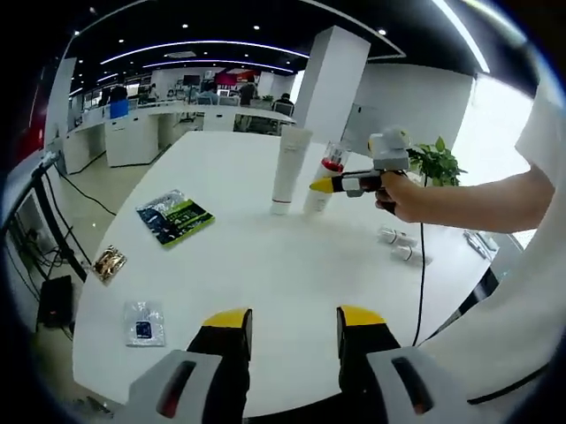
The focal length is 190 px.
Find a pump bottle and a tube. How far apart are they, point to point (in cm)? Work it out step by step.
Pump bottle: pixel (323, 173), depth ~ 33.9 cm
Tube: pixel (291, 169), depth ~ 34.3 cm
Difference across the image ~ 6.0 cm
Depth difference = 34.3 - 33.9 = 0.4 cm
Distance = sqrt(difference across the image**2 + depth difference**2) = sqrt(6.0**2 + 0.4**2) = 6.0 cm
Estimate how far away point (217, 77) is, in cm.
344.1
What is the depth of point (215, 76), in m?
3.401
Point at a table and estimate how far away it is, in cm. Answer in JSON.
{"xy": [265, 265], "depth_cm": 28.5}
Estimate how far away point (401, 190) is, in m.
0.251
